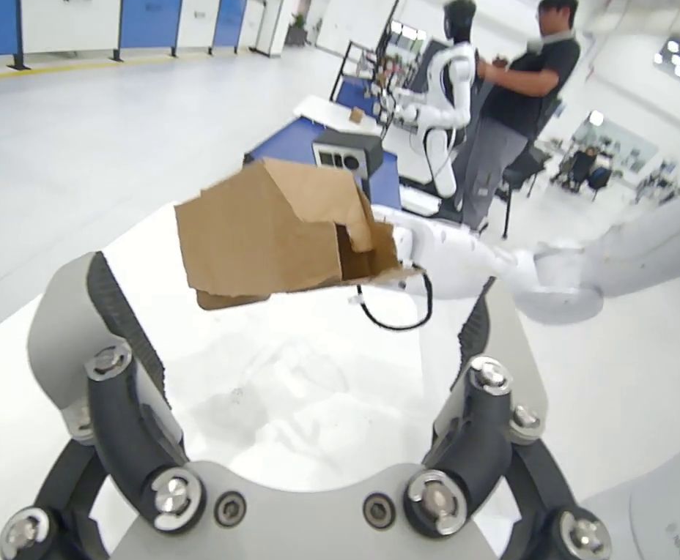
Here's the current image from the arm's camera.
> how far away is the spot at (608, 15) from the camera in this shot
18.6 ft
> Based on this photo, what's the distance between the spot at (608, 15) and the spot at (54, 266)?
27.3 ft
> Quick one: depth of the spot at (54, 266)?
4.3 ft
